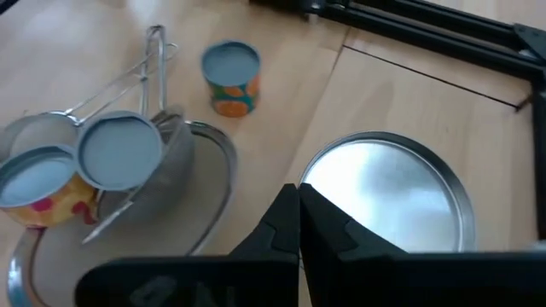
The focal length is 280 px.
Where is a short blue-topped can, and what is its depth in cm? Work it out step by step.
Location: (230, 60)
Edges: (231, 40), (231, 116)
Size in pixels = 116 - 40 = 76 px
Physical size ≈ 8.1 cm
Depth = focal length × physical size / size in pixels = 280 × 8.1 / 76 = 29.8 cm
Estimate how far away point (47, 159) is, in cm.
23.3
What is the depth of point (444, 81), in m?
0.31
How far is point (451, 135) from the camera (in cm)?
27.5
